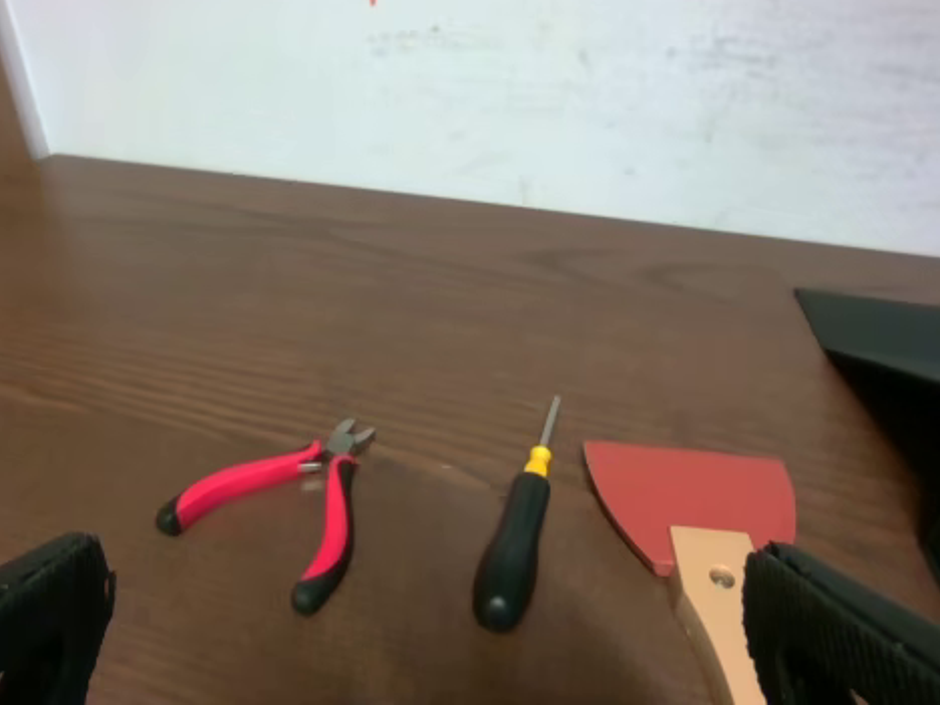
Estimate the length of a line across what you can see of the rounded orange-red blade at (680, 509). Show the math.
Physical span: about 8.6 cm
Edge pixels: (605, 509), (794, 509)
Span in the image = 794 - 605 = 189 px
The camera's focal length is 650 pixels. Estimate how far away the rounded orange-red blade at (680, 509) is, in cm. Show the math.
Depth = focal length * physical span / span in the image = 650 * 8.6 / 189 = 29.6 cm
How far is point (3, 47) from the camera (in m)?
0.611
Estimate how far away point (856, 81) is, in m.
0.484
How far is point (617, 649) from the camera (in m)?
0.250
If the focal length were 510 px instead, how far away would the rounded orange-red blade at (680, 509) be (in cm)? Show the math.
Depth = focal length * physical span / span in the image = 510 * 8.6 / 189 = 23.2 cm
